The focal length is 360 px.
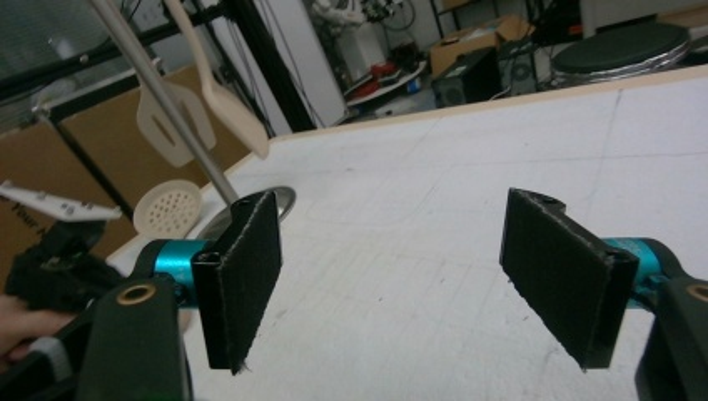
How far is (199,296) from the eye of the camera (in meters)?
0.07

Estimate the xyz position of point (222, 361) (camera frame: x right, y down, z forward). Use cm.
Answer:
(-2.5, 3.1, 7.0)

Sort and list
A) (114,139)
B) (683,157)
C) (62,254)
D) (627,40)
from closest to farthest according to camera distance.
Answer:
1. (683,157)
2. (62,254)
3. (627,40)
4. (114,139)

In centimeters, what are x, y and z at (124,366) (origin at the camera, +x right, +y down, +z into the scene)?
(-3.1, 2.2, 4.8)

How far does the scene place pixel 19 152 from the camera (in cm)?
154.3

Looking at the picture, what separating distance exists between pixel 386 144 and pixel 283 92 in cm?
119.5

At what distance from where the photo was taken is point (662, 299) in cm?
6.0

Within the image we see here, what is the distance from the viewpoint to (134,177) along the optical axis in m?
1.86

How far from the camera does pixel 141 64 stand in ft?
1.16

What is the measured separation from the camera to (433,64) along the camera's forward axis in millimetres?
2763

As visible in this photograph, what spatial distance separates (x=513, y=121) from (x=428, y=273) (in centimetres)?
22.8

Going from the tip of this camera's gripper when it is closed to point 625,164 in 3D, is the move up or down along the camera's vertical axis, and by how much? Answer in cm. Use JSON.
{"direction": "up", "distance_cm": 3.2}

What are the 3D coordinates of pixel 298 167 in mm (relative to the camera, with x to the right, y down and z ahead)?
(-86, -48, 558)

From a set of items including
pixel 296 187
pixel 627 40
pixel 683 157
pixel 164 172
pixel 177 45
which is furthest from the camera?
pixel 177 45

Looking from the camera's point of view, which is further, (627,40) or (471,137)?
(627,40)

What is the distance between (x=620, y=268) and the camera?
0.06 meters

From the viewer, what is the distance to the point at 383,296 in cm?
25.5

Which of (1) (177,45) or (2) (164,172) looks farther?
(1) (177,45)

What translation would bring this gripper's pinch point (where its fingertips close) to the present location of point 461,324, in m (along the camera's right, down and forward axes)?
(0.053, 0.066, 0.097)

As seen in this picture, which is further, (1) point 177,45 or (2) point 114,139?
(1) point 177,45

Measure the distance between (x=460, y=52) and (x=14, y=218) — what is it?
2690 millimetres

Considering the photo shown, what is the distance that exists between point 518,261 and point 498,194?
21.5cm

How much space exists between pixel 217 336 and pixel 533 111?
410mm

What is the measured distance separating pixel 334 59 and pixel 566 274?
135.77 inches

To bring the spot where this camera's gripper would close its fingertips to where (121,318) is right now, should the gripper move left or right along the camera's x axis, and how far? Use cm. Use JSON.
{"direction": "left", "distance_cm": 4.5}

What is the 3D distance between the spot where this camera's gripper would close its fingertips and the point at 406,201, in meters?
0.24

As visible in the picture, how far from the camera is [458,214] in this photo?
29.8 centimetres
